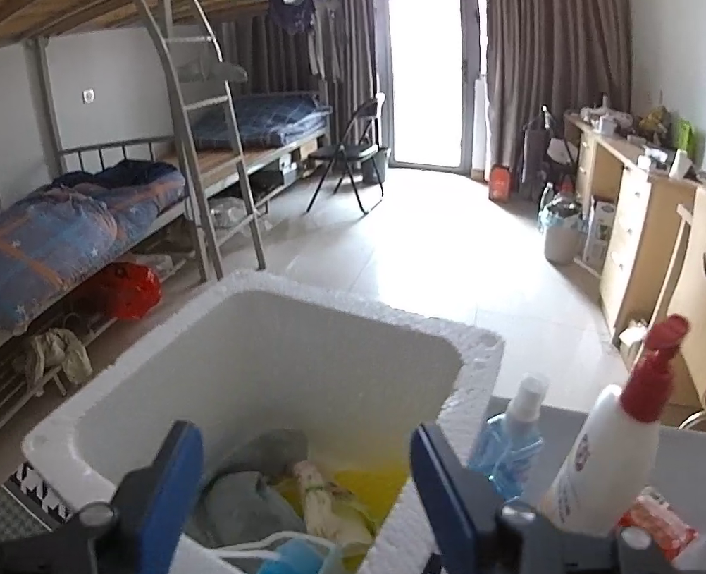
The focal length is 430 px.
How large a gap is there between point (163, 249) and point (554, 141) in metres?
2.602

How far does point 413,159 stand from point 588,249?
1.992 meters

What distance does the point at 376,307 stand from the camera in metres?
0.236

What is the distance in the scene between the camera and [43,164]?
6.354 feet

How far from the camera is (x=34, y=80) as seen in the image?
1.726 m

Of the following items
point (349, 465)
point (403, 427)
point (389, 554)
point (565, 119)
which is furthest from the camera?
point (565, 119)

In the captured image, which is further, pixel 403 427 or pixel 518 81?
pixel 518 81

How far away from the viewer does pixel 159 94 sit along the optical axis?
109.94 inches

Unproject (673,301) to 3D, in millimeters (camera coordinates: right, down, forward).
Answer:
(955, 20, 1021)

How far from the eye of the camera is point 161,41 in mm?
1350

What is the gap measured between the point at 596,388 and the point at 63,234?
1923 millimetres

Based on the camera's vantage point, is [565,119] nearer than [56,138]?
No

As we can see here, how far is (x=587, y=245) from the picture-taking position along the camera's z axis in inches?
85.46

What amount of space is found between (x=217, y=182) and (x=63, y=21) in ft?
4.095

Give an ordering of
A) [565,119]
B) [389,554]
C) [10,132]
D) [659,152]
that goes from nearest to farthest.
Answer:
[389,554] < [659,152] < [10,132] < [565,119]

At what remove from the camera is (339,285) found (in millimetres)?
2074

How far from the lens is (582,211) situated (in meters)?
2.181

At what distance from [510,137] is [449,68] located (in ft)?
2.579

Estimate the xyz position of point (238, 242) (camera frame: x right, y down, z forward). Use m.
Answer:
(-0.663, -0.262, 2.455)

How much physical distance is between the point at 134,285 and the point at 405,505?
5.758ft

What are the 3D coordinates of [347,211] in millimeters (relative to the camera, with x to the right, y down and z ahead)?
(-31, -515, 2913)

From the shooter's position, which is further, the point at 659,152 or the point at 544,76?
the point at 544,76

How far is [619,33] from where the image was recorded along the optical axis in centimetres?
247.7
